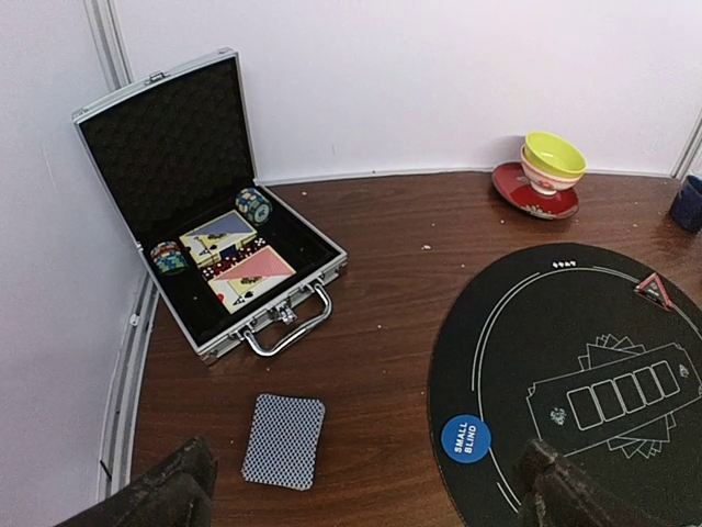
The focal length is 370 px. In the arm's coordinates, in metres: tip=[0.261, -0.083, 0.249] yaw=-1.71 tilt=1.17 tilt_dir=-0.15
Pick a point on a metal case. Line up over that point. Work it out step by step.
Metal case: pixel (276, 310)
Going straight down, the gripper lands at: (361, 524)
Error right in the picture ≈ -0.092 m
Error up in the picture ≈ 0.211 m
Picture right, in the arm's axes = (cos(yaw), sin(yaw)) = (cos(-1.71), sin(-1.71)) = (-0.139, -0.990)
Picture up, in the arm's axes = (-sin(yaw), cos(yaw)) = (0.990, -0.139)
Move = error right × picture right + error up × picture up = -0.092 × (-0.139, -0.990) + 0.211 × (0.990, -0.139) = (0.222, 0.062) m
Target = tip + move = (0.261, -0.083) + (0.222, 0.062) = (0.483, -0.021) m
Length of the move = √(0.222² + 0.062²) = 0.230 m
Already lined up (within 0.02 m)? 0.230 ≥ 0.02, so no
